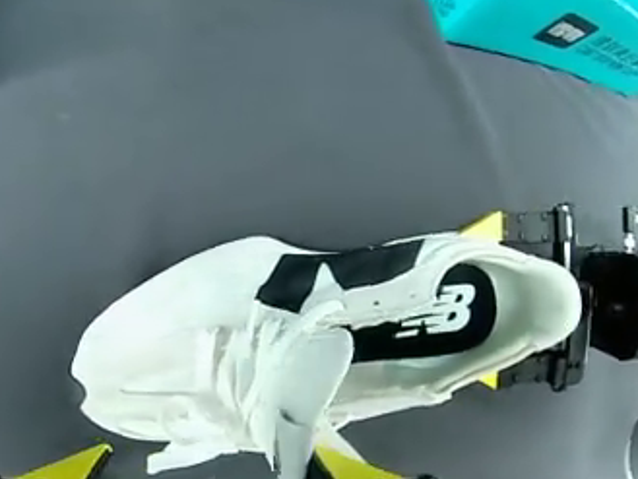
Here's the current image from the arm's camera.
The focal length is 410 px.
Checking the point at column 66, row 37 against the point at column 239, row 326, the farther from the camera turns out to be the point at column 66, row 37.
The camera's distance to the point at column 245, row 132 comes out to 26.6 centimetres.
The nearer to the camera, of the point at column 534, row 466 and the point at column 309, row 237, is the point at column 309, row 237.
Between the point at column 458, row 165 and the point at column 31, row 255, the nearer to the camera turns out to be the point at column 31, row 255.
The point at column 66, row 37 lies at a distance from the point at column 239, row 326 of about 24.5 centimetres.
